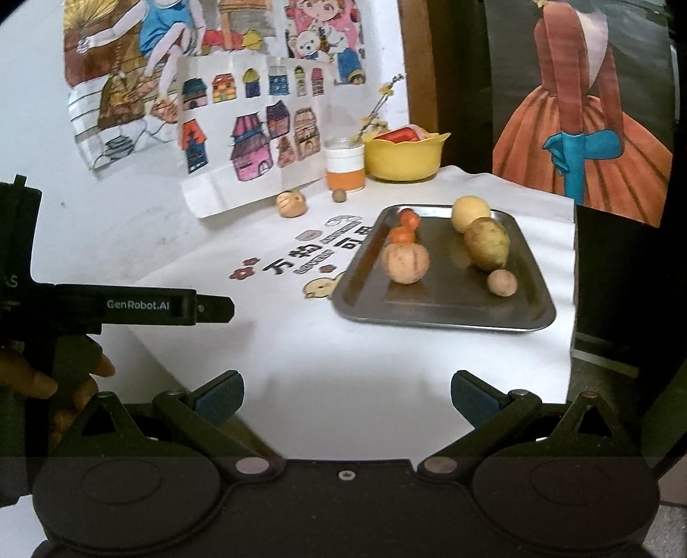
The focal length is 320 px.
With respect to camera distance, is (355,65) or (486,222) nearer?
(486,222)

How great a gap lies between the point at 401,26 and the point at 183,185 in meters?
0.67

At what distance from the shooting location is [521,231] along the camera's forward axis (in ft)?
1.25

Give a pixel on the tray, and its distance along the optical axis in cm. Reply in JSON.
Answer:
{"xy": [442, 318], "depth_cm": 25.8}

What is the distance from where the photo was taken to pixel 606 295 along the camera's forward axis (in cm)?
82.6

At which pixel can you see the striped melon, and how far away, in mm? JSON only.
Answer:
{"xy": [405, 264], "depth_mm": 302}

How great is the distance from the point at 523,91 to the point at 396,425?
3.136 feet

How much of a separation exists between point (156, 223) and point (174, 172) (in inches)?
3.07

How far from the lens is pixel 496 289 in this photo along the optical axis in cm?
28.2

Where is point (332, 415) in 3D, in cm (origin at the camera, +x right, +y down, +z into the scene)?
(-1.0, 7.9, 20.4)

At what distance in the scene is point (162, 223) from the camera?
403mm

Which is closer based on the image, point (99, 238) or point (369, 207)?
point (99, 238)

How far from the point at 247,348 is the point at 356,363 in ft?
0.32

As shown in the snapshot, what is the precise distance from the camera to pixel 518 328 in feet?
0.75

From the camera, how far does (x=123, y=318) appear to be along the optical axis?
14.1 centimetres

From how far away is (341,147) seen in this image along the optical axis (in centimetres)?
58.8

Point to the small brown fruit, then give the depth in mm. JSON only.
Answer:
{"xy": [502, 282], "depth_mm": 278}

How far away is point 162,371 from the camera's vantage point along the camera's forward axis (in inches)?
9.75

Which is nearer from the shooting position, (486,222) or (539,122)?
(486,222)

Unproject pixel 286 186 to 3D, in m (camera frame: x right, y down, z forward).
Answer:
(-0.110, -0.201, 0.557)
